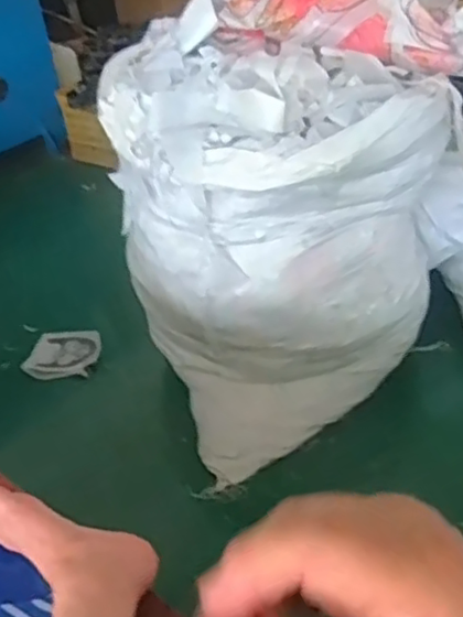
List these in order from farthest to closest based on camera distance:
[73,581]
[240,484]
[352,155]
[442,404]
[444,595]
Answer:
[442,404] > [240,484] > [352,155] > [73,581] > [444,595]

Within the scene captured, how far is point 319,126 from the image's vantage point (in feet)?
4.34

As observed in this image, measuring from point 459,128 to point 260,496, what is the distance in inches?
38.06

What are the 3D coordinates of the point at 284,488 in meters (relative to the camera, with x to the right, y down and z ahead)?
(0.131, 0.439, 1.701)

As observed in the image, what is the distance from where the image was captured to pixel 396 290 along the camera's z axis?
5.392 ft

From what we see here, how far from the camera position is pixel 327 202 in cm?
141.6

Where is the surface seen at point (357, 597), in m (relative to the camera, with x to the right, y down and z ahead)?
(0.034, 0.077, 0.185)

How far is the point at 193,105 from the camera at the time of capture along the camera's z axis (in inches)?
55.66

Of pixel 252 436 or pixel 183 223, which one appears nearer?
pixel 183 223

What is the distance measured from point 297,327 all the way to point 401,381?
0.48 metres

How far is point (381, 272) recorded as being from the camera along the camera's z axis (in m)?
1.59

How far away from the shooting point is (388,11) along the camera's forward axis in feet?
4.93

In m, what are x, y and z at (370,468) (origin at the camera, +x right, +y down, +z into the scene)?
(0.351, 0.403, 1.745)

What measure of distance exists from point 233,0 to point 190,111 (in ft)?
1.31

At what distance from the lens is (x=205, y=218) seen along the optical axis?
4.636 ft

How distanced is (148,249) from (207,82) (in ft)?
1.31

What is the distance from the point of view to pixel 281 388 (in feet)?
5.75

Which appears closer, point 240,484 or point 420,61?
point 420,61

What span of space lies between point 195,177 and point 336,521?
122.3 centimetres

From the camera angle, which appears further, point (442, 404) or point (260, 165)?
point (442, 404)

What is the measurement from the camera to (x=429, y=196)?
72.71 inches

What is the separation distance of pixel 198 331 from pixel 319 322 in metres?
0.29

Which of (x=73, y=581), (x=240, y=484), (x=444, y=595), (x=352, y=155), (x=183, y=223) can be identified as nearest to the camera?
(x=444, y=595)
